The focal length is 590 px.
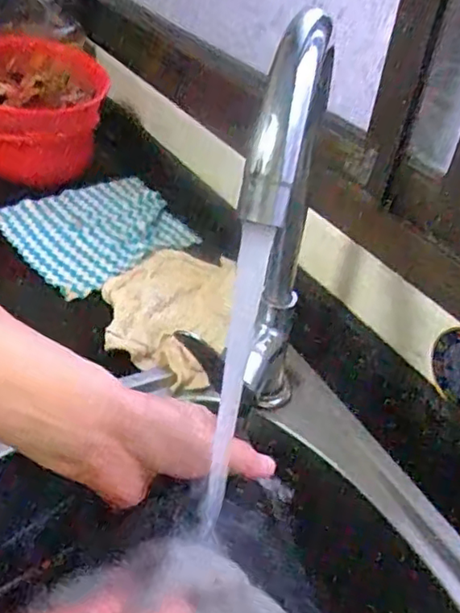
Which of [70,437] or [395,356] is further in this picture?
[395,356]

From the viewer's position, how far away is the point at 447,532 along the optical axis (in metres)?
0.453

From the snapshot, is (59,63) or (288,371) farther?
(59,63)

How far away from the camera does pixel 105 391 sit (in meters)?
0.301

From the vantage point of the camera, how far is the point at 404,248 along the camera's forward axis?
533 millimetres

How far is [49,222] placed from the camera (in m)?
0.767

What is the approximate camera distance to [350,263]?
1.886ft

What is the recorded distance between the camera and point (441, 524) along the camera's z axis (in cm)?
45.9

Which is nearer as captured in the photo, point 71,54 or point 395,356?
point 395,356

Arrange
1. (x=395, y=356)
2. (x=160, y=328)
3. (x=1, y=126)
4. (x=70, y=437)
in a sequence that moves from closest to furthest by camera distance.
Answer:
1. (x=70, y=437)
2. (x=395, y=356)
3. (x=160, y=328)
4. (x=1, y=126)

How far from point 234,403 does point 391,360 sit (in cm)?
28.5

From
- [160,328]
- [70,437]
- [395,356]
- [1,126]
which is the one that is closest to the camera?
[70,437]

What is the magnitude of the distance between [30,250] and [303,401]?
1.240 ft

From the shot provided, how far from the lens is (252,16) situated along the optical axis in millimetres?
658

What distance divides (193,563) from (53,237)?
0.529 meters

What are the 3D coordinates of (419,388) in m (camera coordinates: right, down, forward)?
(0.167, 0.072, 0.529)

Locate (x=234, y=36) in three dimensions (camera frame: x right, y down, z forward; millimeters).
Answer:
(5, -325, 714)

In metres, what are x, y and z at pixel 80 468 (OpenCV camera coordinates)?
(-0.076, 0.081, 0.298)

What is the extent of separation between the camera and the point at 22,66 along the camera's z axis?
816 millimetres

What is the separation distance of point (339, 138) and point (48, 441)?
38.8 cm

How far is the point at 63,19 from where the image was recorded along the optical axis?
1.006 meters

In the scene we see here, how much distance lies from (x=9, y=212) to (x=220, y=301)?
1.063 ft

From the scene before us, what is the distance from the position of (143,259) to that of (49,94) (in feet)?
1.014
